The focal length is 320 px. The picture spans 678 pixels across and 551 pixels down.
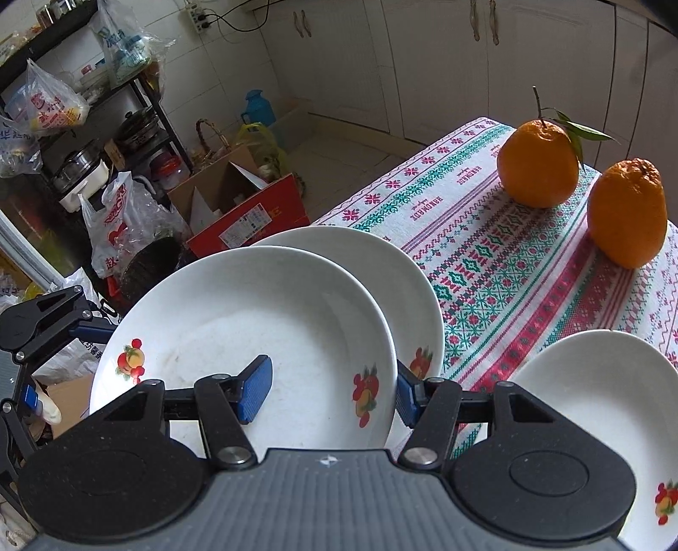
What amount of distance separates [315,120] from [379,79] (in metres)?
0.577

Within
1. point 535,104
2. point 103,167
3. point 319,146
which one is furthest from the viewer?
point 319,146

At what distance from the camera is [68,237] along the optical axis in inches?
37.09

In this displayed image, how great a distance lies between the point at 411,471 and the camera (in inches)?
2.11

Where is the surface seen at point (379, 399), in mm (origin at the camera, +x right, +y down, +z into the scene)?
(21, 44, 123)

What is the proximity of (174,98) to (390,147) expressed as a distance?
3.517 feet

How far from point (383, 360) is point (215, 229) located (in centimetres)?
66.2

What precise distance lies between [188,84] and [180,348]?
1.584 m

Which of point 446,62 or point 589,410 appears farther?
point 446,62

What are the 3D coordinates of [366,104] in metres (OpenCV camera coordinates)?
(0.160, -0.793, 1.170)

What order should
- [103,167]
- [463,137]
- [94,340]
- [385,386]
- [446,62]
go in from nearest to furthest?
[385,386]
[94,340]
[463,137]
[446,62]
[103,167]

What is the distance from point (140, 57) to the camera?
682 mm

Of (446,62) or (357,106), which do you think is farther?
(357,106)

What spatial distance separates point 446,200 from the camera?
0.884 feet

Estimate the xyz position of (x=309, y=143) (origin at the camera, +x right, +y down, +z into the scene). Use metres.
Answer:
(-0.103, -0.764, 1.511)

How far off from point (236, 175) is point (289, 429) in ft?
3.140

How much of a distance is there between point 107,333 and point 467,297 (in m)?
0.247

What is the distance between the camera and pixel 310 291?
0.167m

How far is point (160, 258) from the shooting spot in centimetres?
89.9

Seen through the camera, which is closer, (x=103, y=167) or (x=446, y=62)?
(x=446, y=62)

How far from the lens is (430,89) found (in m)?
0.878

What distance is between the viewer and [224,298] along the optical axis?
183mm

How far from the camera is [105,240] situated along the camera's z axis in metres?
0.955
